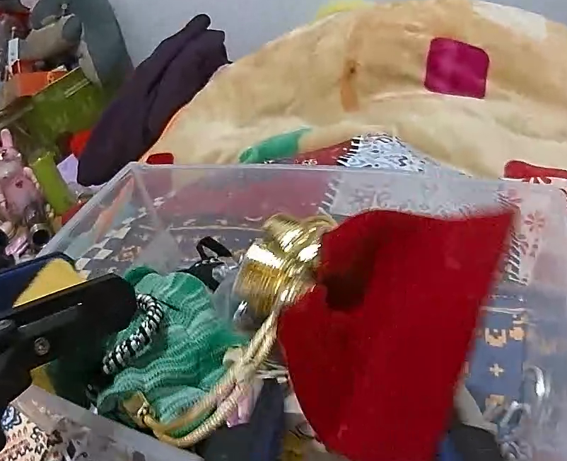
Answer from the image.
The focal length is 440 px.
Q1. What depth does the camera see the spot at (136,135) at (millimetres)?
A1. 759 millimetres

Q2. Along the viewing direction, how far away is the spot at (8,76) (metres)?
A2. 1.436 metres

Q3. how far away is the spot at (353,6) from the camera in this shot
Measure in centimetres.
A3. 128.0 centimetres

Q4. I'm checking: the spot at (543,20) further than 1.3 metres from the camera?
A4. No

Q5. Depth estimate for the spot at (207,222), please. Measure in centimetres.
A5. 28.6 centimetres

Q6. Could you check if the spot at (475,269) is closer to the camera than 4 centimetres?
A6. No

